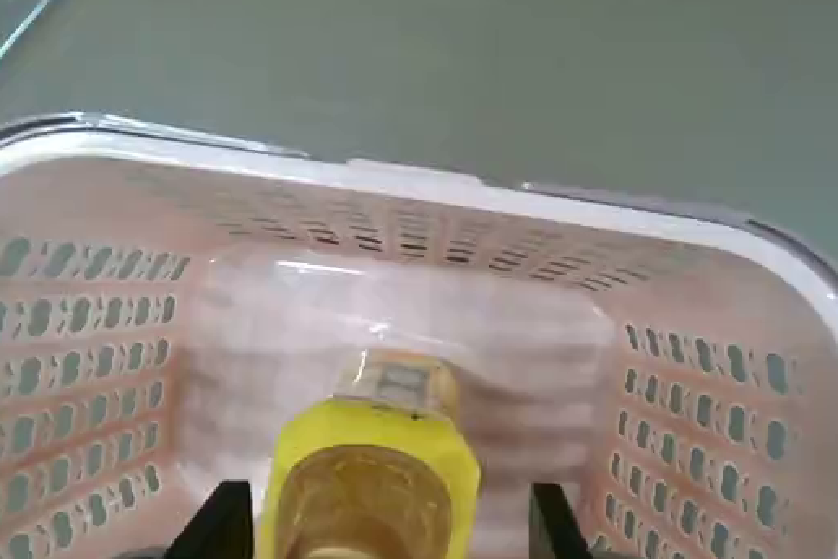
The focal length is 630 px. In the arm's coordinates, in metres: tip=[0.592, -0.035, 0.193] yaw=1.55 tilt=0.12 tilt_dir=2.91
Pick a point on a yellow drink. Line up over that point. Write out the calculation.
Yellow drink: pixel (372, 511)
Spot straight below the gripper: (393, 504)
Offset right in the picture ≈ -0.004 m
Offset up in the picture ≈ 0.002 m
Picture right, in the arm's axes = (cos(yaw), sin(yaw)) = (cos(1.55), sin(1.55)) = (0.021, 1.000)
Picture up, in the arm's axes = (-sin(yaw), cos(yaw)) = (-1.000, 0.021)
Move = offset right × picture right + offset up × picture up = -0.004 × (0.021, 1.000) + 0.002 × (-1.000, 0.021) = (-0.002, -0.004) m
New position = tip + move = (0.592, -0.035) + (-0.002, -0.004) = (0.590, -0.039) m
Distance to move = √((-0.002)² + (-0.004)²) = 0.004 m
Lined up to begin with (within 0.02 m)? 0.004 < 0.02, so yes
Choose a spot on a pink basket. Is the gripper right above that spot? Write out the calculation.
Pink basket: pixel (749, 249)
Spot straight below the gripper: (393, 504)
Offset right in the picture ≈ 0.100 m
Offset up in the picture ≈ 0.064 m
Picture right, in the arm's axes = (cos(yaw), sin(yaw)) = (cos(1.55), sin(1.55)) = (0.021, 1.000)
Picture up, in the arm's axes = (-sin(yaw), cos(yaw)) = (-1.000, 0.021)
Move = offset right × picture right + offset up × picture up = 0.100 × (0.021, 1.000) + 0.064 × (-1.000, 0.021) = (-0.062, 0.101) m
New position = tip + move = (0.592, -0.035) + (-0.062, 0.101) = (0.530, 0.066) m
Distance to move = √((-0.062)² + 0.101²) = 0.119 m
Lined up (within 0.02 m)? 0.119 ≥ 0.02, so no
